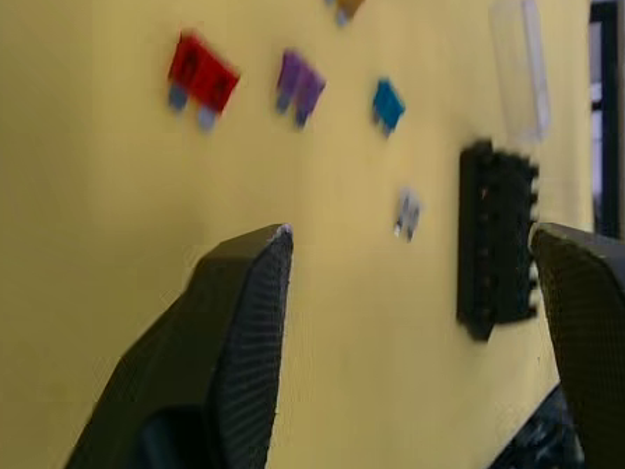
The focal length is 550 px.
distance from camera to point (137, 347)? (Unit: centimeters) -> 6.7 cm
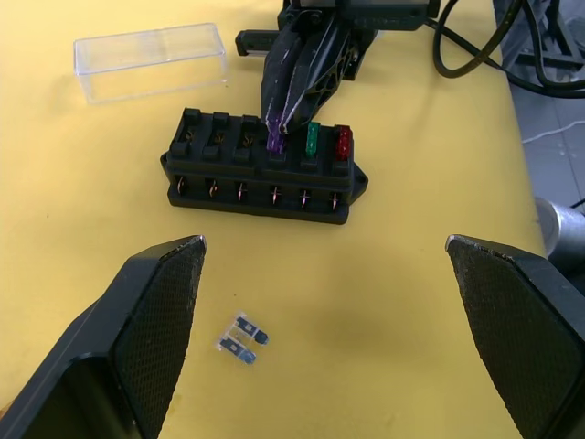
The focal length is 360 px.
distance from camera to point (138, 400)? (Unit: centimeters) -> 6.2 cm
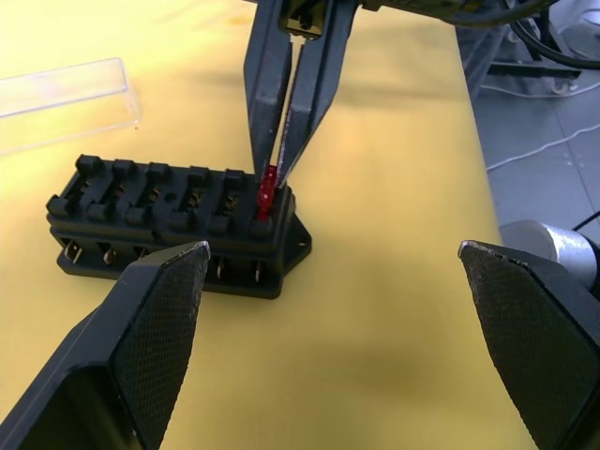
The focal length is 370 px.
distance from camera to the red fuse at (267, 190)? (Unit: centimeters) -> 13.8 cm
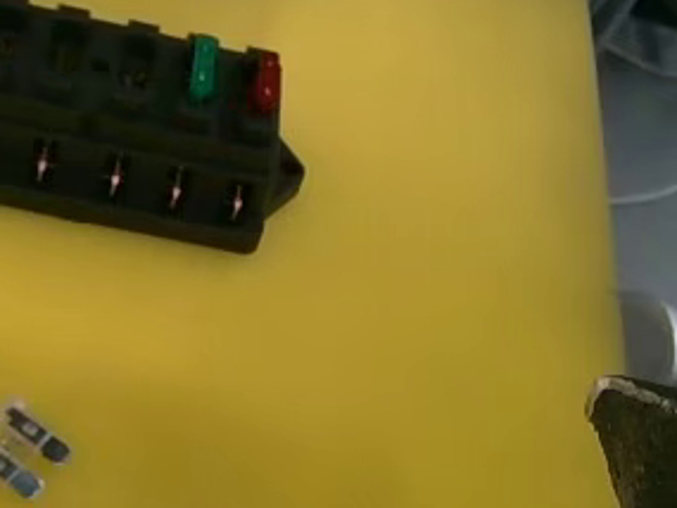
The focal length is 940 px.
distance from camera to point (117, 283)? (Unit: centimeters) -> 21.4 cm
